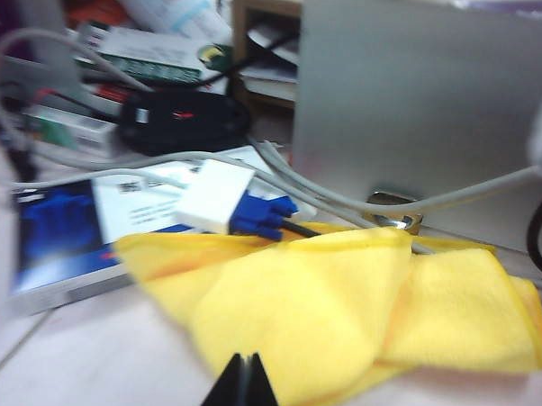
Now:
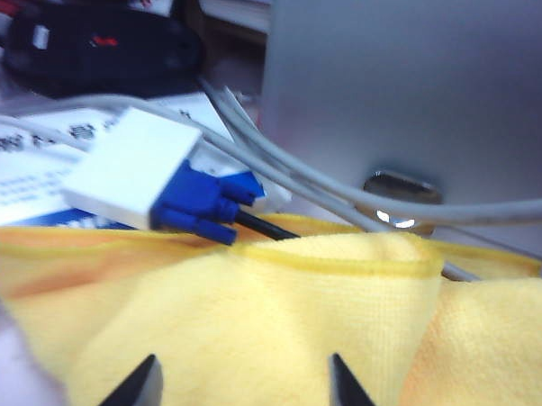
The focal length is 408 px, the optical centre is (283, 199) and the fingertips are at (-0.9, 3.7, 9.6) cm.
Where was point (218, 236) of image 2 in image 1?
[271, 235]
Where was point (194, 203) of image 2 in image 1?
[254, 216]
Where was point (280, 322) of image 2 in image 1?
[314, 283]
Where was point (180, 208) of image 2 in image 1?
[246, 219]
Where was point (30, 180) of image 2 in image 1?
[148, 208]
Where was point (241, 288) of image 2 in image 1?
[289, 266]
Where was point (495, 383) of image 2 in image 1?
[448, 310]
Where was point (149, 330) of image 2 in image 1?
[234, 293]
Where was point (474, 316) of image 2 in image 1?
[434, 272]
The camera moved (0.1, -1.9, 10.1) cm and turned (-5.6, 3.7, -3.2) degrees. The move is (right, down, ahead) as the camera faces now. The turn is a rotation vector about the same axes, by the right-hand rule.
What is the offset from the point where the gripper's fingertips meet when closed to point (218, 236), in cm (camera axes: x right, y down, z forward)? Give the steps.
Same point in image 1: (271, 235)
Lens distortion: small
Corrected for the turn = (271, 235) rotated by (5.6, -3.7, 3.2) degrees = (244, 194)
Disparity in y = 194 - 236 = -42 px
Pixels from centre = 194 - 199 = -5 px
Depth = (focal length · move down - pixels from centre · move ahead) / disparity = (408 · (-1.9) - (-5) · 10.1) / (-42) = (-775.2 - (-50.5)) / (-42) = -724.7 / (-42) = 17.3 cm
Right of the camera = (x - centre x) · depth / focal length = (218 - 283) · 17.3 / 408 = -2.8 cm
Down from the camera = (y - centre y) · depth / focal length = (236 - 199) · 17.3 / 408 = 1.6 cm
From the fingertips = (right, down, depth) - fingertips = (-2.8, 1.6, 17.3) - (-0.9, 3.7, 9.6) = (-1.9, -2.1, 7.7) cm
Would the fingertips close on that exact spot? no
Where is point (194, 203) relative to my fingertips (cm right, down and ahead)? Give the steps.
Same point in image 1: (254, 216)
Lens distortion: small
Corrected for the turn = (254, 216) rotated by (5.6, -3.7, 3.2) degrees = (228, 174)
Disparity in x = 228 - 194 = 34 px
Pixels from centre = 228 - 283 = -55 px
Depth = (focal length · move right - pixels from centre · move ahead) / disparity = (408 · 0.1 - (-55) · 10.1) / 34 = (40.8 - (-555.5)) / 34 = 596.3 / 34 = 17.5 cm
Right of the camera = (x - centre x) · depth / focal length = (194 - 283) · 17.5 / 408 = -3.8 cm
Down from the camera = (y - centre y) · depth / focal length = (203 - 199) · 17.5 / 408 = 0.2 cm
From the fingertips = (right, down, depth) - fingertips = (-3.8, 0.2, 17.5) - (-0.9, 3.7, 9.6) = (-2.9, -3.5, 7.9) cm
Would the fingertips close on that exact spot? no
